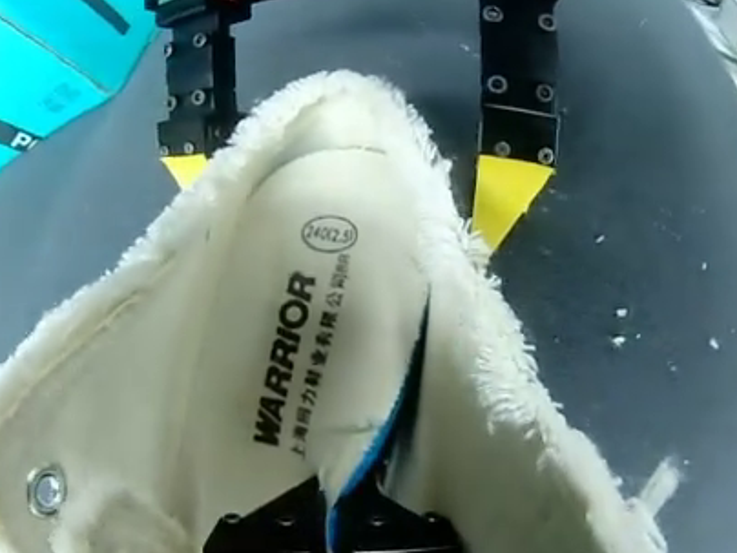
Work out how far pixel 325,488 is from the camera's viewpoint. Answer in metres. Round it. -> Somewhere near 0.09 metres.
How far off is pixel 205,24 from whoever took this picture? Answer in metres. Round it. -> It's about 0.10 metres away.
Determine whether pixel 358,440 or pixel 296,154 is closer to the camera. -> Pixel 358,440 is nearer.
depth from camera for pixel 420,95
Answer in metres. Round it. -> Pixel 420,95 sits about 0.15 metres away.
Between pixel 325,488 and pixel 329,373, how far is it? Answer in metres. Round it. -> 0.03 metres or so.
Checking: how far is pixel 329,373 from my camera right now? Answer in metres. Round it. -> Maybe 0.10 metres.
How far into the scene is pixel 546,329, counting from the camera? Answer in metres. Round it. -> Approximately 0.11 metres.
